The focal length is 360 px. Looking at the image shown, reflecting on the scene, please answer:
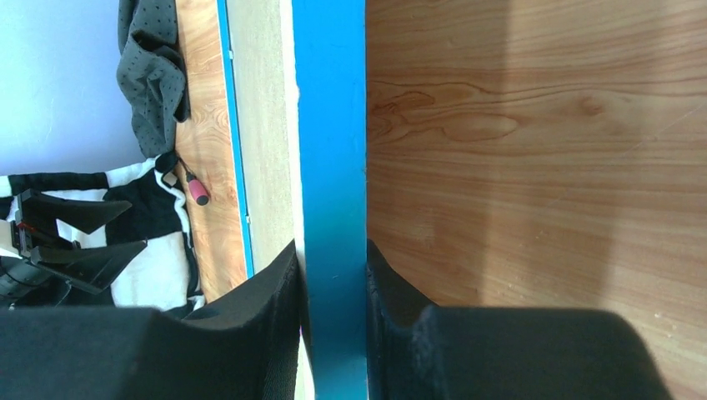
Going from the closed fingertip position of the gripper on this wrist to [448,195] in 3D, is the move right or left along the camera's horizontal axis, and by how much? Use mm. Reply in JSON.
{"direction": "right", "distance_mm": 64}

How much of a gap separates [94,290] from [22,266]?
0.271 feet

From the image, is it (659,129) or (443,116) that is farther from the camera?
(443,116)

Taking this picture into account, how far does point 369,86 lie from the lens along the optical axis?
0.802 feet

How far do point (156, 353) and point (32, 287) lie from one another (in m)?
0.577

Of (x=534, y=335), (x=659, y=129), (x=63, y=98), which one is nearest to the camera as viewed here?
(x=534, y=335)

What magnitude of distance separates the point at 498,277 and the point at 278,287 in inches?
5.75

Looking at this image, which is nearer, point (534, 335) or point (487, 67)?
point (534, 335)

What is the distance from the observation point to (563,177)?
0.161 m

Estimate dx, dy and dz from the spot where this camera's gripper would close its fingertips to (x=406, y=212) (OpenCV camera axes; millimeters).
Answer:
(44, -10, 93)

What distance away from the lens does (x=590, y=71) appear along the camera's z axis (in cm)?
14.5

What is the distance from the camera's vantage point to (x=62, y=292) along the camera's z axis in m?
0.488

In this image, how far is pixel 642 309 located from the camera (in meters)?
0.147

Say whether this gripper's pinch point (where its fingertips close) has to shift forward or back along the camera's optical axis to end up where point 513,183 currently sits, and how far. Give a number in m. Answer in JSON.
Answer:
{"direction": "forward", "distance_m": 0.030}

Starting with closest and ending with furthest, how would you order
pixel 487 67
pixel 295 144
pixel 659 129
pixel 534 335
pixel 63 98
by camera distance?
1. pixel 534 335
2. pixel 295 144
3. pixel 659 129
4. pixel 487 67
5. pixel 63 98

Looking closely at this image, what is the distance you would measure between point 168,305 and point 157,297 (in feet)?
0.095

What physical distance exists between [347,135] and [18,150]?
89.7cm

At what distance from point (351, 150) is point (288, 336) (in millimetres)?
54

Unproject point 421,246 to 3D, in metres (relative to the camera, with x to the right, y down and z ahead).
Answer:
(0.047, 0.032, 0.237)

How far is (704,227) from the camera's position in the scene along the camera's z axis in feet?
0.419

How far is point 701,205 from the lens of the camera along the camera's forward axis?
0.417ft

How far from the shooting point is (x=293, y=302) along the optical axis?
10.6 centimetres

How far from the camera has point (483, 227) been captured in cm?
19.7

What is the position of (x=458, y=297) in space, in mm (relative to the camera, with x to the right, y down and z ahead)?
(67, 61, 221)

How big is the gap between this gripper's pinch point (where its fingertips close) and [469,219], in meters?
0.092

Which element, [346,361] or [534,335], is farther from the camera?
[346,361]

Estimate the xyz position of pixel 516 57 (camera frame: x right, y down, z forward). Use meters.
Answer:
(0.077, -0.066, 0.166)
